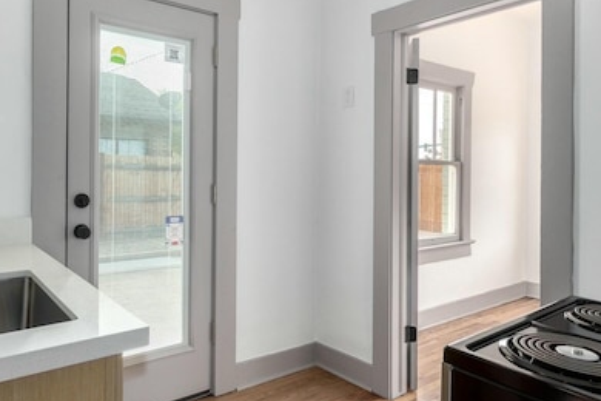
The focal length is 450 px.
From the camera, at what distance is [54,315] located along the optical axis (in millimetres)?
1085

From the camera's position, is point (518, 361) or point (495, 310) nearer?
point (518, 361)

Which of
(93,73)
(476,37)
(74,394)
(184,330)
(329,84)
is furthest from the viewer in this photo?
(476,37)

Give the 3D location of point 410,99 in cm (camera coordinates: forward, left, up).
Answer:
(259, -60, 57)

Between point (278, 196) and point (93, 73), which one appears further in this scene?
point (278, 196)

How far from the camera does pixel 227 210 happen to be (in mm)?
2470

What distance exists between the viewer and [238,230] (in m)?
2.56

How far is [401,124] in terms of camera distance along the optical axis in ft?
8.35

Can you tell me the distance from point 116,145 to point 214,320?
1.07 meters

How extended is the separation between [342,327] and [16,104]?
2146 millimetres

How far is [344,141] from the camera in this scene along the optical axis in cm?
279

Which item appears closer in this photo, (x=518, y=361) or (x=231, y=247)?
(x=518, y=361)

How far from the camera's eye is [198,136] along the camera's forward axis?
2.34 m

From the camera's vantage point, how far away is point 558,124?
6.28 ft

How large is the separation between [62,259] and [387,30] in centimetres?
202

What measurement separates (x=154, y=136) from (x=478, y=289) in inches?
128

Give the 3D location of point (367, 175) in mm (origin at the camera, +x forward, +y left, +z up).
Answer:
(2675, -371, 154)

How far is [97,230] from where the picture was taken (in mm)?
2038

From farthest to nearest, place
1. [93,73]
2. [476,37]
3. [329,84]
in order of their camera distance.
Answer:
[476,37] > [329,84] > [93,73]

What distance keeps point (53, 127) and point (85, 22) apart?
1.66 feet

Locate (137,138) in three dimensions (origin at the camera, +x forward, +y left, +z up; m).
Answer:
(2.15, 0.81, 0.31)

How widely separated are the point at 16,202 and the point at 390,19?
81.3 inches

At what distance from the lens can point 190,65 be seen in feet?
7.56
